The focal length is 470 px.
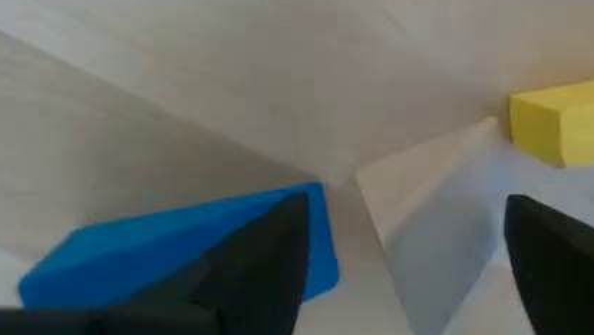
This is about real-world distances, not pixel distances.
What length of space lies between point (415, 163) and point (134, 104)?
0.068 meters

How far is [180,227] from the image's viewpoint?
9.6 centimetres

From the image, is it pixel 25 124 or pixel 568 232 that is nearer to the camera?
pixel 568 232

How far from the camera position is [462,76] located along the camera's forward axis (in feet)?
0.356

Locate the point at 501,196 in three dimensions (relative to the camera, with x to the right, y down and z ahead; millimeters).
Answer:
(55, 8, 119)

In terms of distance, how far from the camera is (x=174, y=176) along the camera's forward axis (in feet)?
0.373

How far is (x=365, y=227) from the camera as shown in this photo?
0.389 feet

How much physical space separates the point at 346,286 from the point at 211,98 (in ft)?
0.192

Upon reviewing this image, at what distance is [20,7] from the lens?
10.4 cm

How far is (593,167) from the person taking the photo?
118 millimetres

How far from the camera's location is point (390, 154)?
0.373ft

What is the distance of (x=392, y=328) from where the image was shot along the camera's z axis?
0.414 feet

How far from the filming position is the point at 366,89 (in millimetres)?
109

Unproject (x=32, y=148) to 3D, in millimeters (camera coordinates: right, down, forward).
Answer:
(-58, -4, 112)

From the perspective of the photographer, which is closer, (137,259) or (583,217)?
(137,259)

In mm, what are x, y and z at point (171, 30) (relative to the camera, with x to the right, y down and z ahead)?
(-27, -30, 105)

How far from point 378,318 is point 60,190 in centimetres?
8.4

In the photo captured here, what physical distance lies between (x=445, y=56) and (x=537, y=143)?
2.9cm

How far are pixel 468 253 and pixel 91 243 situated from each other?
0.297 feet

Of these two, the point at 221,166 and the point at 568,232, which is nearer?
the point at 568,232

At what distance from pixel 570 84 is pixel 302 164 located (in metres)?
0.072
